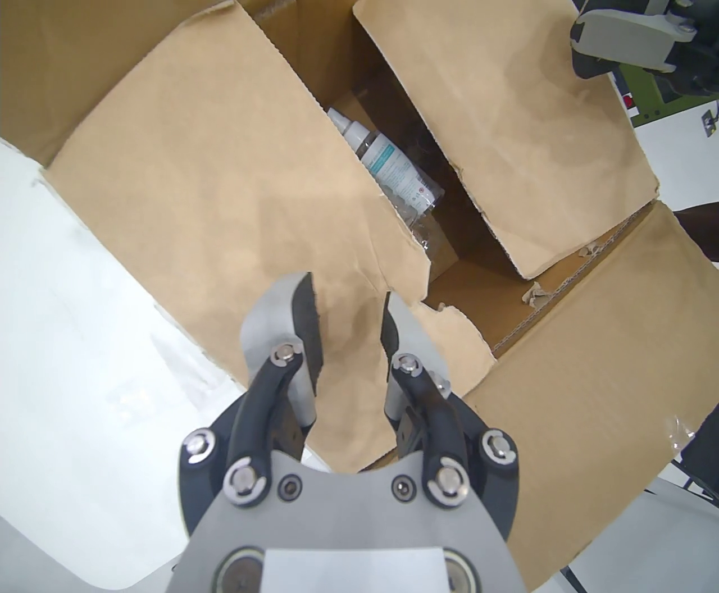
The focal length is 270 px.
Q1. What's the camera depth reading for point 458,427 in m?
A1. 0.071

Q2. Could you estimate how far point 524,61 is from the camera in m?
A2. 0.161

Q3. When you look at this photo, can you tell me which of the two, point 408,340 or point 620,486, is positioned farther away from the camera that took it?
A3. point 620,486

